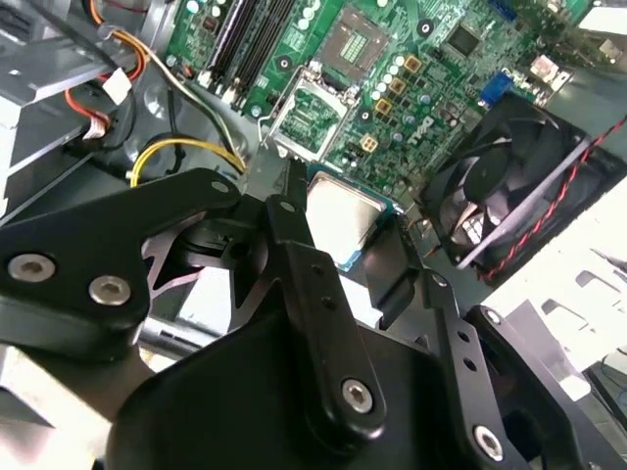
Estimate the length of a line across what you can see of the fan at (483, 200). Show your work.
Physical span: about 9.3 cm
Edge pixels: (444, 248), (553, 117)
Span in pixels = sqrt((553 - 444)^2 + (248 - 117)^2) = 170 px
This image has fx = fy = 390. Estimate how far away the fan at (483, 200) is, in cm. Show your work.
Depth = focal length * physical span / span in pixels = 390 * 9.3 / 170 = 21.3 cm
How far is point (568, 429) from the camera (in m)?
0.084
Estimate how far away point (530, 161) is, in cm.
21.5
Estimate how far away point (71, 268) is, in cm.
6.5
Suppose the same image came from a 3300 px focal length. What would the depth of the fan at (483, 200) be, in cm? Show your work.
Depth = focal length * physical span / span in pixels = 3300 * 9.3 / 170 = 180.5 cm
